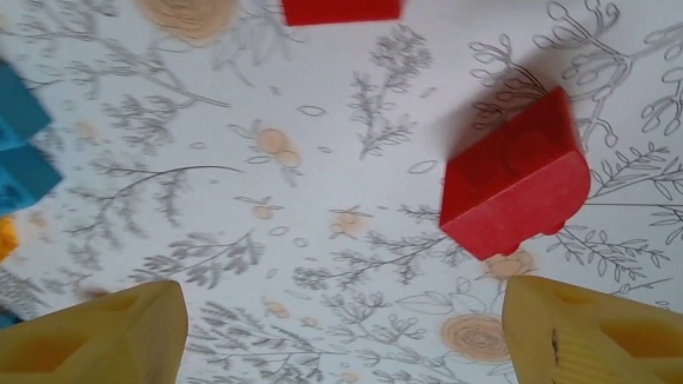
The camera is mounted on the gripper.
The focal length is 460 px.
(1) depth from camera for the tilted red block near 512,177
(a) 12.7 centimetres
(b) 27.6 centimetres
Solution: (a) 12.7 centimetres
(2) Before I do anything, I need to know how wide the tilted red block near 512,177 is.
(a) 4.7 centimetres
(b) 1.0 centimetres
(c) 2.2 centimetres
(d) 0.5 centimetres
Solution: (a) 4.7 centimetres
